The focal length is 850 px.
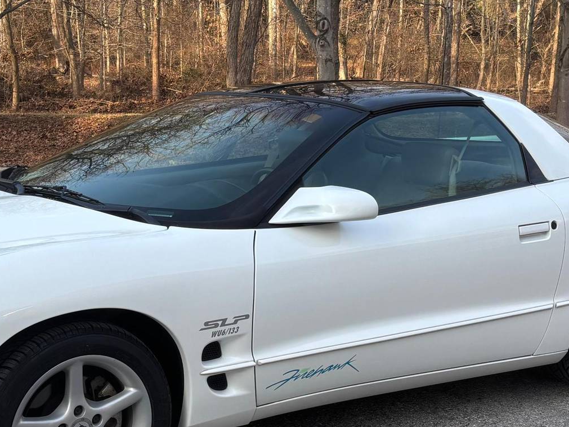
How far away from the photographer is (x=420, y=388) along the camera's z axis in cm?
400

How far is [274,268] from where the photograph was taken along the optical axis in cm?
290

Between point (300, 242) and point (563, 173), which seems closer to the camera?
point (300, 242)

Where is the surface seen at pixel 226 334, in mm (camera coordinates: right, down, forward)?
(-194, 404, 2814)

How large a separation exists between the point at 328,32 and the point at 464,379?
6945mm

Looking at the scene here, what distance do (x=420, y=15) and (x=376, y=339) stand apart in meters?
29.4

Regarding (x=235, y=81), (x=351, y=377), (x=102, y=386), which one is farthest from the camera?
(x=235, y=81)

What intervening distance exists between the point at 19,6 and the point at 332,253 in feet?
38.9

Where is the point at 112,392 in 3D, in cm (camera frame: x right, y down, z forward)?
(-56, 58, 267)

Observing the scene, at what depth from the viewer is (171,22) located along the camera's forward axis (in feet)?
99.4

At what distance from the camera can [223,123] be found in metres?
3.61

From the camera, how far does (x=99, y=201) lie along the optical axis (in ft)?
10.3

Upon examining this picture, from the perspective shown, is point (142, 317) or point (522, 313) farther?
point (522, 313)

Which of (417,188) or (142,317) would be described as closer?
(142,317)

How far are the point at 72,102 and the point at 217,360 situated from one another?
2011 cm

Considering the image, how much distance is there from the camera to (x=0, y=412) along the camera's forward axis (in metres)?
2.35

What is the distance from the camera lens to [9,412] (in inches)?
93.3

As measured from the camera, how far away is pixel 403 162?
346cm

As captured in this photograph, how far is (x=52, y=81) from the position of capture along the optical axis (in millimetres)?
26323

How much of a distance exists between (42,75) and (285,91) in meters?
25.4

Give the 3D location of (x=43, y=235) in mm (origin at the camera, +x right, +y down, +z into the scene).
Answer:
(-791, 69, 2711)

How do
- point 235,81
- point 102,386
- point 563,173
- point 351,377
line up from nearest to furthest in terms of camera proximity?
point 102,386 → point 351,377 → point 563,173 → point 235,81

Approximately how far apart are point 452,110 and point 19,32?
2864 cm
